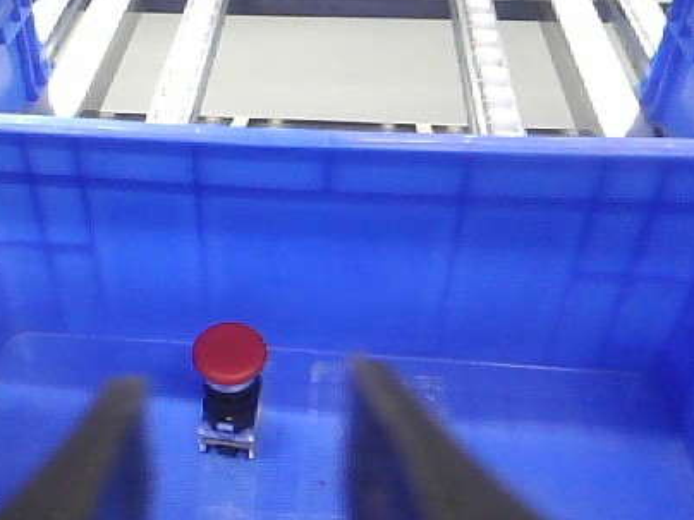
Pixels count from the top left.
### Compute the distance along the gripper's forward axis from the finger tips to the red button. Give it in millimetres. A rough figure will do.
280 millimeters

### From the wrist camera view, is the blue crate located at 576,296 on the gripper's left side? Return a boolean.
false

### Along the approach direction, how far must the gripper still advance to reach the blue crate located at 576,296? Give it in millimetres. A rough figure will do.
324 millimeters

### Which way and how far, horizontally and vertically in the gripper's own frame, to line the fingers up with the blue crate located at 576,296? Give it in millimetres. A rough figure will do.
right 185 millimeters / down 143 millimeters

